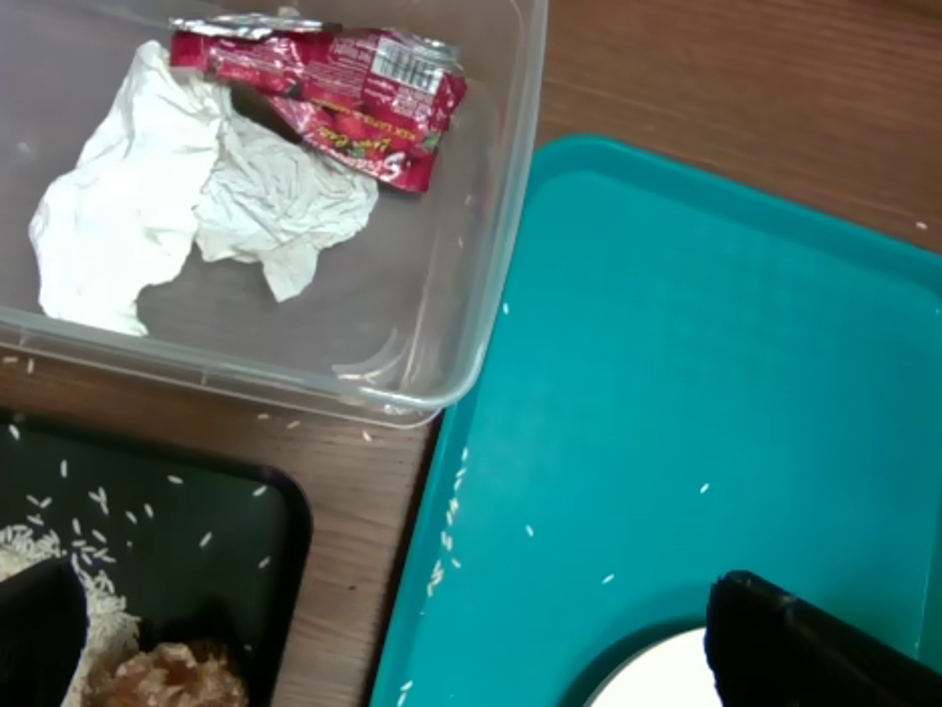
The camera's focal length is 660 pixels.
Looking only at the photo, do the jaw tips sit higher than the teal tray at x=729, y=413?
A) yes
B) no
B
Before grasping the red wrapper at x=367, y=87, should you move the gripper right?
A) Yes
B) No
B
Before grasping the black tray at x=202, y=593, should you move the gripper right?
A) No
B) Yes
A
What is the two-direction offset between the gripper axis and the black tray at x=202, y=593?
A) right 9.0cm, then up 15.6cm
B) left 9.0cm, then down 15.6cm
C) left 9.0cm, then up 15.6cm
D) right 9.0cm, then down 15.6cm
B
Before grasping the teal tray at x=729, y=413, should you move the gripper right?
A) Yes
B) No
A
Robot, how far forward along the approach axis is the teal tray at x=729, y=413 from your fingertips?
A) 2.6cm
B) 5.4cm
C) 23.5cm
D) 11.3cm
C
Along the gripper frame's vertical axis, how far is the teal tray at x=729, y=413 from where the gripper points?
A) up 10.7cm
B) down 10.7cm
B
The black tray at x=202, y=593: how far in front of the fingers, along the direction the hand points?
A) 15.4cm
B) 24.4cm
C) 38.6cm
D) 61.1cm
A
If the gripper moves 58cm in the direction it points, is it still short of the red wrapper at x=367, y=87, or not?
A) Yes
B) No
B
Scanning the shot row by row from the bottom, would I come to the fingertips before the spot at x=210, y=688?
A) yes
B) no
B
